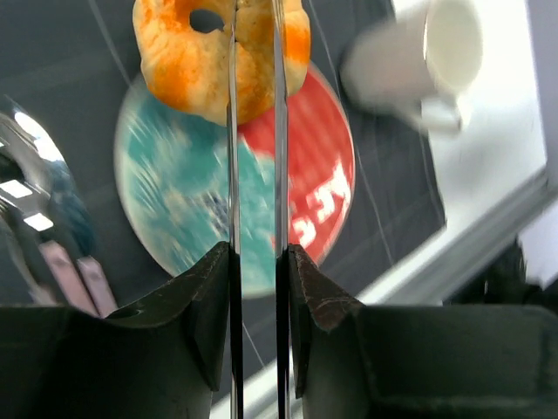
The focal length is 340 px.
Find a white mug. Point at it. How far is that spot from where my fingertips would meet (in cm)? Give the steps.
Where the fingertips would meet: at (260, 251), depth ≈ 14.9 cm
White mug: at (423, 56), depth ≈ 25.9 cm
Ahead = object depth - fingertip depth = 25.9 - 14.9 = 11.0 cm
Right of the fingertips ≈ 12.1 cm
Down from the fingertips ≈ -13.6 cm
Distance = √(ahead² + right² + down²) = √(11.0² + 12.1² + (-13.6)²) = 21.3 cm
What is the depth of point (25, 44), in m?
0.23
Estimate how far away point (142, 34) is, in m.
0.20
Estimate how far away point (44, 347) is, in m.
0.03
